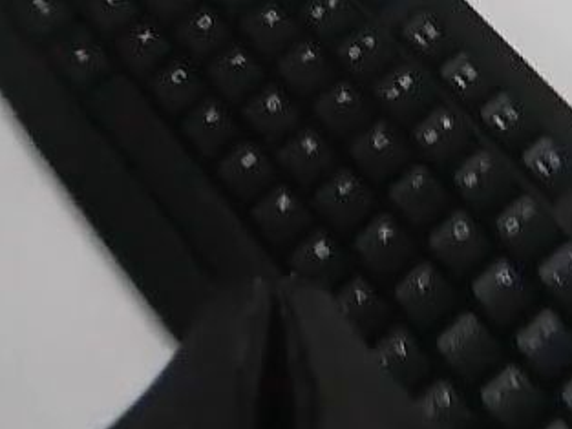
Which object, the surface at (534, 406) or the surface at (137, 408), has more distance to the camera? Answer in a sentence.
The surface at (534, 406) is the farther one.
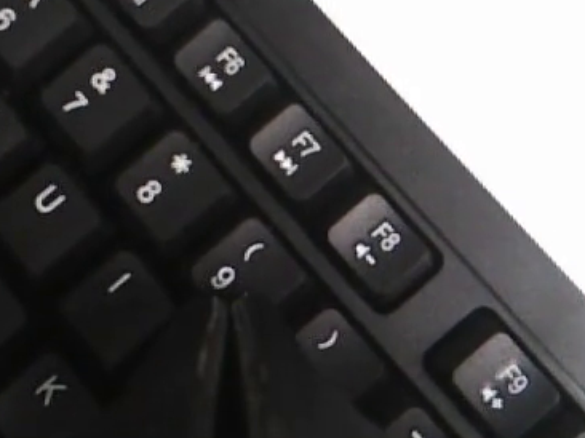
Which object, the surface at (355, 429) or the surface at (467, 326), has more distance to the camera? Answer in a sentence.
The surface at (467, 326) is the farther one.
